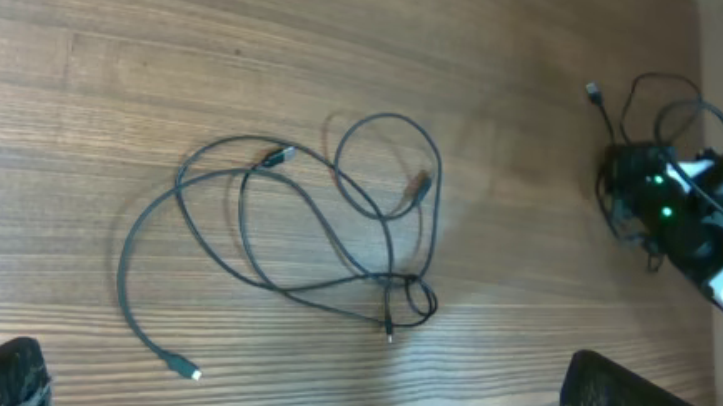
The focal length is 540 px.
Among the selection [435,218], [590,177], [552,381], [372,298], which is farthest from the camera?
[590,177]

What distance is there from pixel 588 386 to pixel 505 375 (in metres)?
0.609

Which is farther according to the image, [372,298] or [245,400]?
[372,298]

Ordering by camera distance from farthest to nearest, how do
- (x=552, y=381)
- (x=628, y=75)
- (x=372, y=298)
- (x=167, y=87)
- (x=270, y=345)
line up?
(x=628, y=75)
(x=552, y=381)
(x=372, y=298)
(x=270, y=345)
(x=167, y=87)

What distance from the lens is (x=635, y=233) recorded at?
81.3 centimetres

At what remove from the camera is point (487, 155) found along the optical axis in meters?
0.666

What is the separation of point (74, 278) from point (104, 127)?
0.126m

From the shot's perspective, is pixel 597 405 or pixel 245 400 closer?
pixel 597 405

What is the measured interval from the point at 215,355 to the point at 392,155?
0.273m

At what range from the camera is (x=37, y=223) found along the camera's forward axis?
402mm

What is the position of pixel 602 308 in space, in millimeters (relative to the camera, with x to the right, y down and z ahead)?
(323, 142, 766)

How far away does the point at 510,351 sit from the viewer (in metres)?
0.669

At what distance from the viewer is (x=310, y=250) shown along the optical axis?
1.741 feet

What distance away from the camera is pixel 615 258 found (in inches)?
31.00

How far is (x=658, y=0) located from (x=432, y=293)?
2.102ft

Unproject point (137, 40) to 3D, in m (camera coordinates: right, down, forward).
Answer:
(-0.195, -0.142, 0.449)

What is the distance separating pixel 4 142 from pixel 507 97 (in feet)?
1.817

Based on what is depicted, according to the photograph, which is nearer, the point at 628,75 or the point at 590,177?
the point at 590,177

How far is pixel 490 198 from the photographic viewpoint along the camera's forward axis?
2.182ft

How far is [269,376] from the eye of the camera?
50.1cm

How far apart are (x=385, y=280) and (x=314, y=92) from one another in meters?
0.209

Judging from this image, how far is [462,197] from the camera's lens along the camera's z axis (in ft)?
2.102

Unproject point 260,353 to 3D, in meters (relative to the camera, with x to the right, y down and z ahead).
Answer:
(-0.094, 0.139, 0.498)
